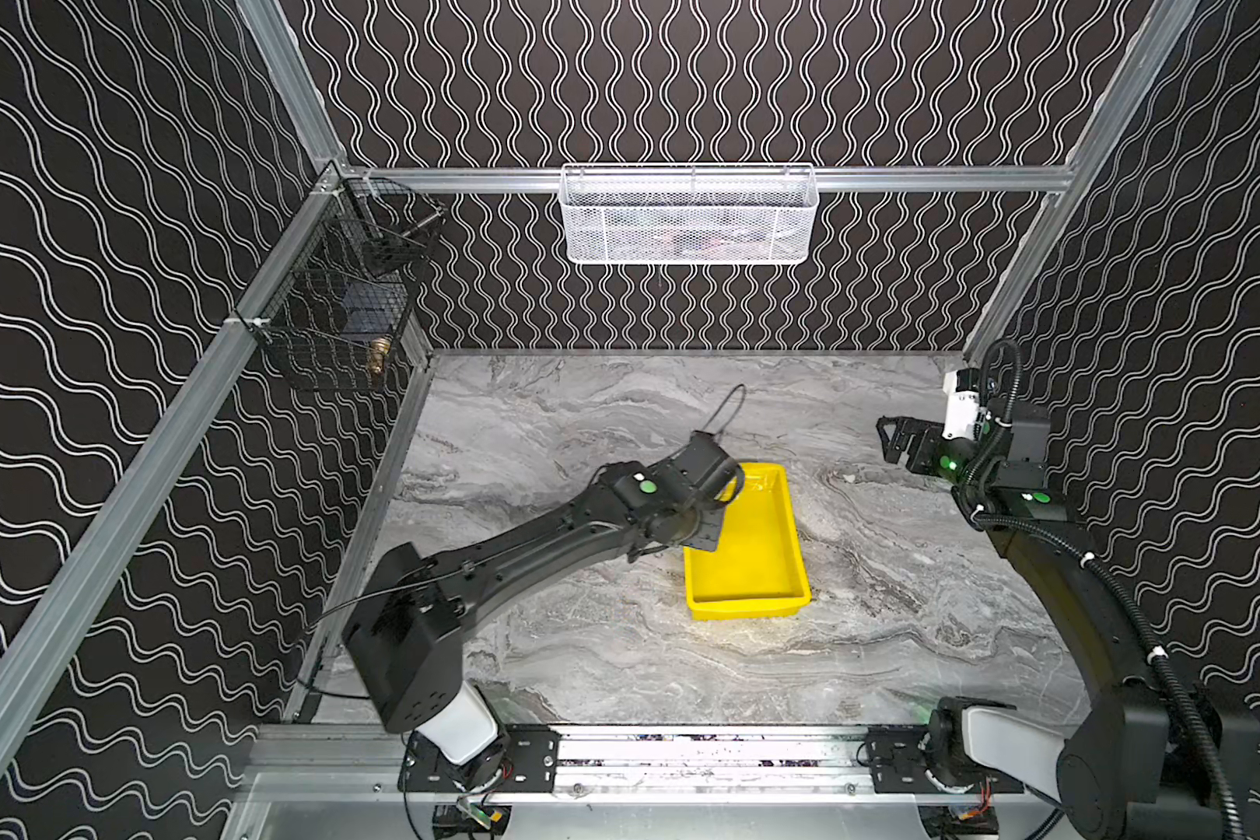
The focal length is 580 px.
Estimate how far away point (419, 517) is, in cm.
98.8
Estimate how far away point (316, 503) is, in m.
0.921
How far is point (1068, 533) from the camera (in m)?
0.552
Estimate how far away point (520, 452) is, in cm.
108.1
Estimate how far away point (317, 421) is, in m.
0.910
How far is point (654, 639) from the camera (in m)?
0.865
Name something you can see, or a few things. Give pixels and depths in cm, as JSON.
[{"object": "clear wire mesh basket", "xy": [648, 208], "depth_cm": 60.9}, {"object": "black wire basket", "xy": [338, 316], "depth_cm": 94.0}]
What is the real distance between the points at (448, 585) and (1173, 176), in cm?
100.9
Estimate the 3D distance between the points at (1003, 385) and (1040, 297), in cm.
19.8
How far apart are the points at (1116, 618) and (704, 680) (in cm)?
51.9
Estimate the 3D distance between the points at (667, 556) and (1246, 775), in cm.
67.8
